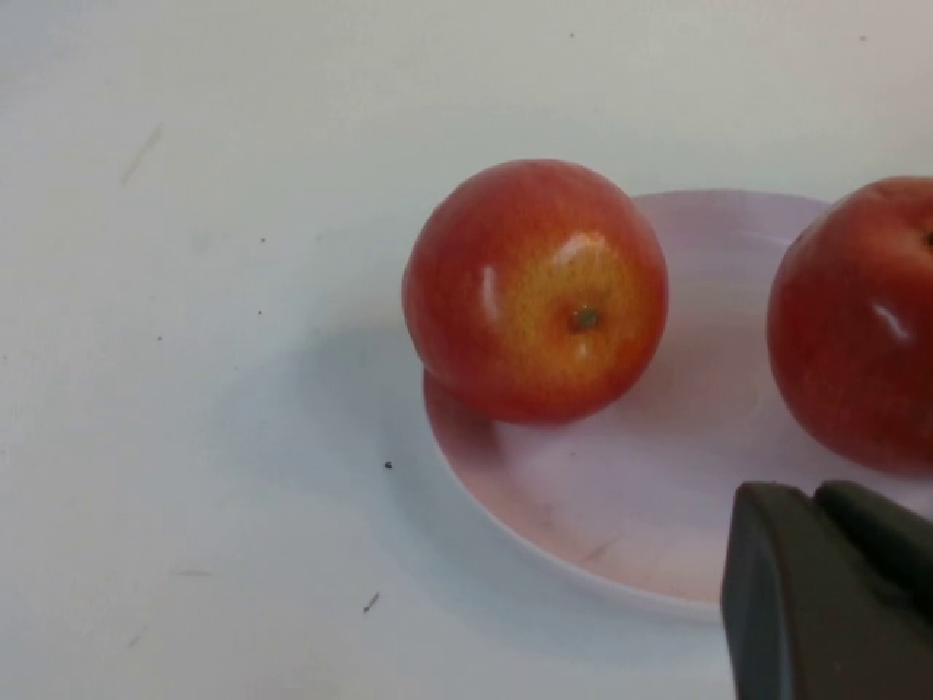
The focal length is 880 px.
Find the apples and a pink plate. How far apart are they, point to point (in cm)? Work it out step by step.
Apples: at (535, 292), depth: about 22.4 cm
Pink plate: at (642, 498), depth: about 26.7 cm
Difference across the image: about 6.8 cm
Depth difference = 26.7 - 22.4 = 4.3 cm
Total distance = sqrt(difference across the image^2 + depth difference^2) = sqrt(6.8^2 + 4.3^2) = 8.0 cm
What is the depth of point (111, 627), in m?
0.262
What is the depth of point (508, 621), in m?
0.245
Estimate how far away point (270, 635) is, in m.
0.252
